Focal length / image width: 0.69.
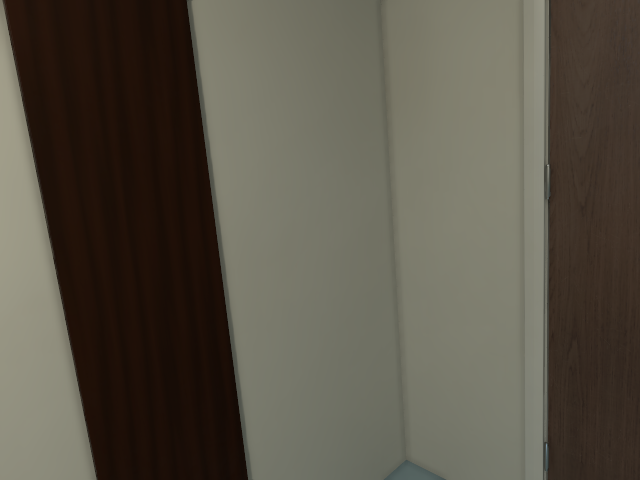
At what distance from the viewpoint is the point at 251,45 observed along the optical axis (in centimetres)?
110.4

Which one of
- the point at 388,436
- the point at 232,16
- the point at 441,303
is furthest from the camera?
the point at 388,436

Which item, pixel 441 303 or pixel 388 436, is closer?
pixel 441 303

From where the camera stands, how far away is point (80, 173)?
842 mm

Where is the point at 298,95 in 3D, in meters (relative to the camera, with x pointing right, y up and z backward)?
(-0.058, 0.393, -1.219)

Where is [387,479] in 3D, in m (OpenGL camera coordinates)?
(0.245, -0.868, -1.623)

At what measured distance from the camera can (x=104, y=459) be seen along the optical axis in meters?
0.91

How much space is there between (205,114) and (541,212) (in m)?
0.89

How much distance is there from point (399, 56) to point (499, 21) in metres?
0.32

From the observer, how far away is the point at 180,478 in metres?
1.03

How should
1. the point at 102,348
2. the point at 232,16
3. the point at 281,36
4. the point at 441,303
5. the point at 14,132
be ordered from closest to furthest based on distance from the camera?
the point at 14,132
the point at 102,348
the point at 232,16
the point at 281,36
the point at 441,303

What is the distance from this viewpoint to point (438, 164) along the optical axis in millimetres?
1387

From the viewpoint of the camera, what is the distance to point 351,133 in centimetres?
137.7

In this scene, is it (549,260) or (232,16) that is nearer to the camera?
(232,16)

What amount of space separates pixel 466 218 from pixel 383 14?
70.0 centimetres

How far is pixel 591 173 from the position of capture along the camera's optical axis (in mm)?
1096

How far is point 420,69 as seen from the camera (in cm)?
137.1

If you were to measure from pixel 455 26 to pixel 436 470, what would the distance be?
1.48 metres

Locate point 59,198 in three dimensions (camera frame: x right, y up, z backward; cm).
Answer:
(-47.7, 7.6, -82.0)

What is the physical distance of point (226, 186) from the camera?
108.2 centimetres

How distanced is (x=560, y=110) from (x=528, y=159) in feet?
0.45

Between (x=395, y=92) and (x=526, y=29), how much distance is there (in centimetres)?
42.8

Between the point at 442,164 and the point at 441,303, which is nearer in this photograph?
the point at 442,164
